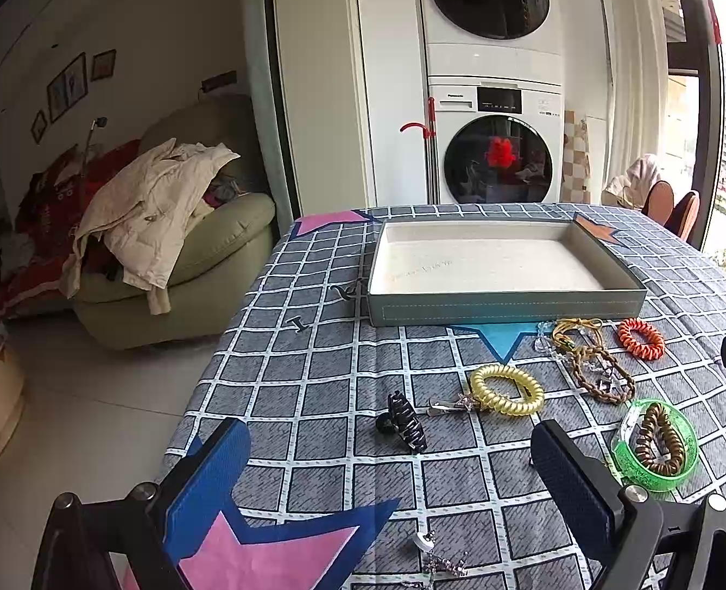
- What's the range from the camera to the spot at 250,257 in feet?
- 3ft.
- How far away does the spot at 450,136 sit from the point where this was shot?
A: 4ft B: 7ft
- A
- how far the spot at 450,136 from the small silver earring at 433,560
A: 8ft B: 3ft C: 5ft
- C
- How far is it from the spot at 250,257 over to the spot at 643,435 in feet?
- 4ft.
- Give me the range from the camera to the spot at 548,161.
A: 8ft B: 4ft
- B
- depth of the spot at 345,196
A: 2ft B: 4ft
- B
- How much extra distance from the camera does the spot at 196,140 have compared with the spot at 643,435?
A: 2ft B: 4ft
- B
